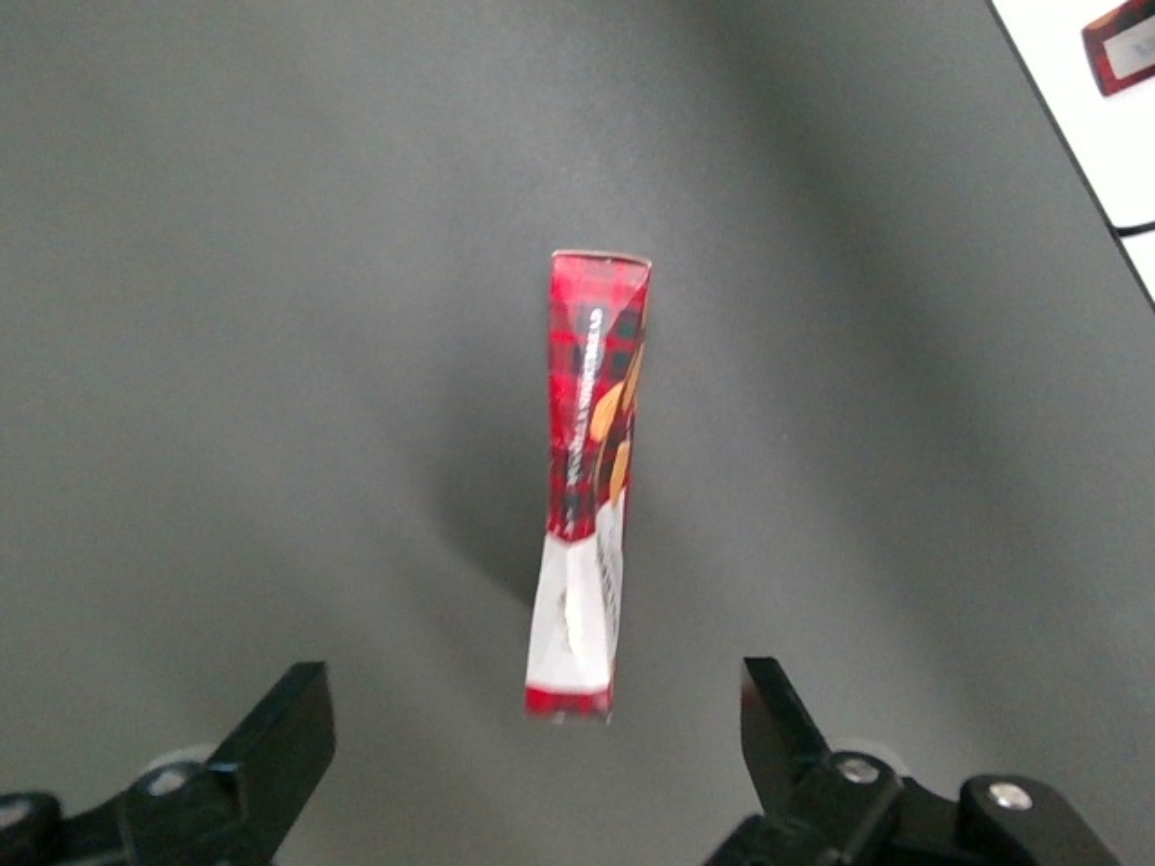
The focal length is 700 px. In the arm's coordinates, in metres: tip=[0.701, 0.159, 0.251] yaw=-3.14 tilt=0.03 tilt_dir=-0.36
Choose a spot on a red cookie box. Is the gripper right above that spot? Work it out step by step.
Red cookie box: at (587, 534)
Going straight down, the gripper lands at: (562, 516)
Offset right in the picture ≈ 0.010 m
Offset up in the picture ≈ -0.011 m
Picture right, in the arm's axes = (cos(yaw), sin(yaw)) = (cos(-3.14), sin(-3.14)) = (-1.000, -0.002)
Picture up, in the arm's axes = (-sin(yaw), cos(yaw)) = (0.002, -1.000)
Move = offset right × picture right + offset up × picture up = 0.010 × (-1.000, -0.002) + (-0.011) × (0.002, -1.000) = (-0.010, 0.011) m
New position = tip + move = (0.701, 0.159) + (-0.010, 0.011) = (0.691, 0.170) m
Distance to move = √((-0.010)² + 0.011²) = 0.015 m
Lined up (within 0.02 m)? 0.015 < 0.02, so yes
